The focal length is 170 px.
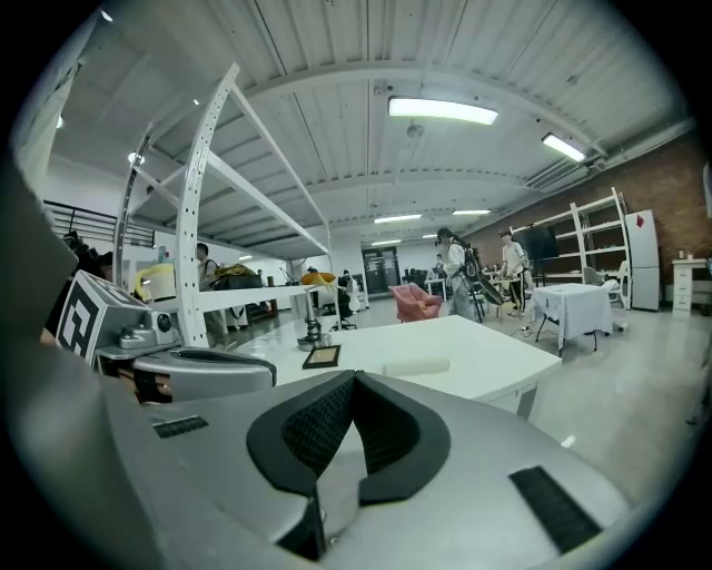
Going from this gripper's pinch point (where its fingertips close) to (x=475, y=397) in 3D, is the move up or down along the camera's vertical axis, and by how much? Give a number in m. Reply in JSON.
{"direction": "down", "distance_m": 0.153}

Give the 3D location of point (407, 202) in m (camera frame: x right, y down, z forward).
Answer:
(1.235, -2.030, 3.770)

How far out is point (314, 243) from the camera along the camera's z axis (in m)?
1.469

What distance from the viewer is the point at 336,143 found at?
180.2 cm

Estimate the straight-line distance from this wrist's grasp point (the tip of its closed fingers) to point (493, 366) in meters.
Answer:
0.405

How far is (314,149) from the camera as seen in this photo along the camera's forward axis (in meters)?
1.862

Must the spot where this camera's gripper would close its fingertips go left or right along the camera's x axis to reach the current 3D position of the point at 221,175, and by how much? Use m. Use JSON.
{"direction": "left", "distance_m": 0.415}

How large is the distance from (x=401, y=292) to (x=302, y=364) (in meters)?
2.398

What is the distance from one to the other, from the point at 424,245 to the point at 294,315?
4.266 m

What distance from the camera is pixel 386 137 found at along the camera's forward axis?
1.767 meters

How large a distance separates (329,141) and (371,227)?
299.4 cm

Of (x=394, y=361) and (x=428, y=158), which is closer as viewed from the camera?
(x=394, y=361)

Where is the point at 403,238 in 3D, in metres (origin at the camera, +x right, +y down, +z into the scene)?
(1.359, -1.365, 4.760)

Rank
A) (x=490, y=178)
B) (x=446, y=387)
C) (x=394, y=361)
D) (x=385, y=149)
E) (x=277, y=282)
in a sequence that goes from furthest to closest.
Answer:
1. (x=277, y=282)
2. (x=490, y=178)
3. (x=385, y=149)
4. (x=394, y=361)
5. (x=446, y=387)

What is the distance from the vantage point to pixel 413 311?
2290mm

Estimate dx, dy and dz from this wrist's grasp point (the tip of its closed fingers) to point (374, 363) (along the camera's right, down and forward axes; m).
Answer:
(0.056, 0.173, 0.350)

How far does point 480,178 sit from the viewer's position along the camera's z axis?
8.270 feet

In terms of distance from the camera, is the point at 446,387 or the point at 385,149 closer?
the point at 446,387

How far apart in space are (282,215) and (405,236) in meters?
4.450

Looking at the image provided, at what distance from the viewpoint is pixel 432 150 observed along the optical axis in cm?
203.3

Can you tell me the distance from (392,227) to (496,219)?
10.102 feet

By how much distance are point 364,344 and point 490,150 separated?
344.1 cm

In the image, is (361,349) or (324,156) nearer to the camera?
(361,349)

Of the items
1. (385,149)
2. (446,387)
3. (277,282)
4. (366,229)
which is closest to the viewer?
(446,387)

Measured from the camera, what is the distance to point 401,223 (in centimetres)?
457.5

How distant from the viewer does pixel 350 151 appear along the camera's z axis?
6.590 feet

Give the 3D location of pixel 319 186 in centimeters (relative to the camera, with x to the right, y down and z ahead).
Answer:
(-64.8, -171.4, 264.0)
